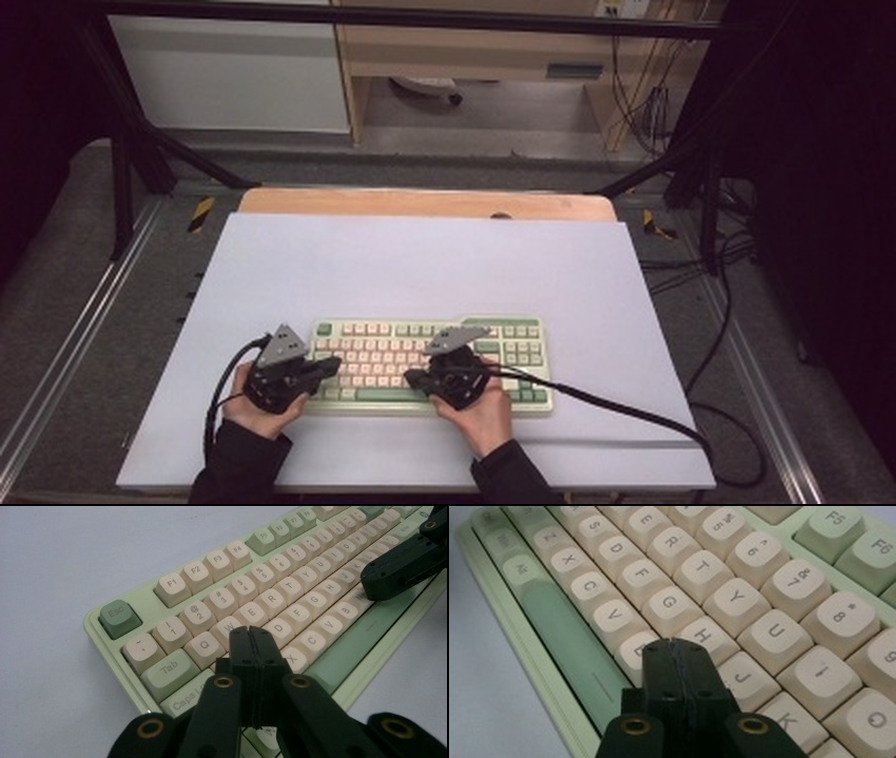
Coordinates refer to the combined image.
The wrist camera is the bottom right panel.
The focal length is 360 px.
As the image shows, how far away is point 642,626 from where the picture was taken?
0.128 m

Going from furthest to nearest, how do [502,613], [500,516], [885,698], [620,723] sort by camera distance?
[500,516]
[502,613]
[885,698]
[620,723]

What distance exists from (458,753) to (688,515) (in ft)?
0.451

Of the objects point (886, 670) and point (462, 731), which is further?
point (462, 731)

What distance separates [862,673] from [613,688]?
76mm

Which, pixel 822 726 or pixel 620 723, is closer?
pixel 620 723

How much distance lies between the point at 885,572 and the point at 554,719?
0.120 metres

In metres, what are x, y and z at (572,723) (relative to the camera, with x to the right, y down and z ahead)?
(-0.034, 0.031, 0.117)

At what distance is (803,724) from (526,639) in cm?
10.3

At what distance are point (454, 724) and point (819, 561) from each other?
0.162m

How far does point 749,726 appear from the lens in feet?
0.220

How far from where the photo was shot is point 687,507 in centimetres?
15.2

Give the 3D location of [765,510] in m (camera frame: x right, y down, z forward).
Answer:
(0.037, -0.049, 0.148)

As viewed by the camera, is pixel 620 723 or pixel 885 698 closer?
pixel 620 723

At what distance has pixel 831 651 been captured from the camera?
0.116m

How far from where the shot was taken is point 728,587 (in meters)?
0.130

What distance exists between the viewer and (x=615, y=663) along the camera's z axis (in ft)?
0.407

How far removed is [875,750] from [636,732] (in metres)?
0.069

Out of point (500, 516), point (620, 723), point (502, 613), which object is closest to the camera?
point (620, 723)

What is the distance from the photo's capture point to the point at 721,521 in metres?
0.144

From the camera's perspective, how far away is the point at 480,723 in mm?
144

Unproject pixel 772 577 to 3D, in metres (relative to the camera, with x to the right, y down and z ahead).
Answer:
(0.034, -0.019, 0.128)

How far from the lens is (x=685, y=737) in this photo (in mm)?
72
